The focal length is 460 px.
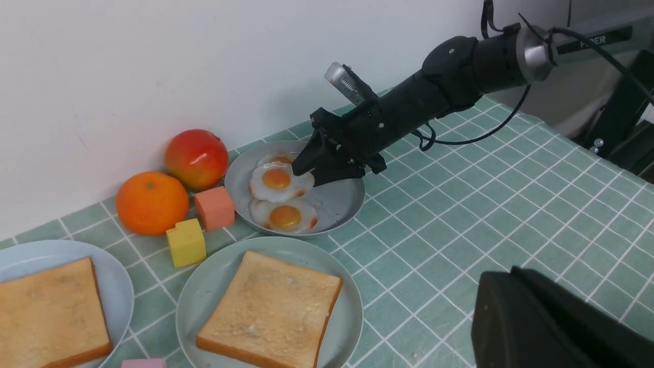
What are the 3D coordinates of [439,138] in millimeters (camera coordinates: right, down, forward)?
(183, -85, 772)

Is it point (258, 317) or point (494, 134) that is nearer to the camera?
point (258, 317)

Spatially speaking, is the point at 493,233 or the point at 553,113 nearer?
the point at 493,233

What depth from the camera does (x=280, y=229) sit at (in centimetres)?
56.7

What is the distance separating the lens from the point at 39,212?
0.530m

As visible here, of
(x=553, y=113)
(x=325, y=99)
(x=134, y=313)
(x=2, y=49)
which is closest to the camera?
(x=2, y=49)

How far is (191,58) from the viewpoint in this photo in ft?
1.796

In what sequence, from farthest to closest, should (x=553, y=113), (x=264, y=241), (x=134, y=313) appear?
(x=553, y=113) → (x=264, y=241) → (x=134, y=313)

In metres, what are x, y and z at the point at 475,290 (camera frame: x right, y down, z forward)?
(0.172, 0.119, 0.544)

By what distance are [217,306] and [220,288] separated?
0.119 ft

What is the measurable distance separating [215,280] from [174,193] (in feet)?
0.368

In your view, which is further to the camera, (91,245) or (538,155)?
(538,155)

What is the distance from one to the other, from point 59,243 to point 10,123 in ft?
0.435

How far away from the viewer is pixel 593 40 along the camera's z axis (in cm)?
41.8

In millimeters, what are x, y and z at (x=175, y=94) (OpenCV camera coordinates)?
(-187, -116, 561)

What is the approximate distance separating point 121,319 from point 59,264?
10.4cm

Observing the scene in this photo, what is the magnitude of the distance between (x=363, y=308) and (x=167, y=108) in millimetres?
333

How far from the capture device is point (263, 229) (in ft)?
1.829

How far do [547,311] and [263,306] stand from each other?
1.315 feet

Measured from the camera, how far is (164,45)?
1.692 feet

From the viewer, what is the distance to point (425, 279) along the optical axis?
0.547m

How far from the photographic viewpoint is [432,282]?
545 millimetres

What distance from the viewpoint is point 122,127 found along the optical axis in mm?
539
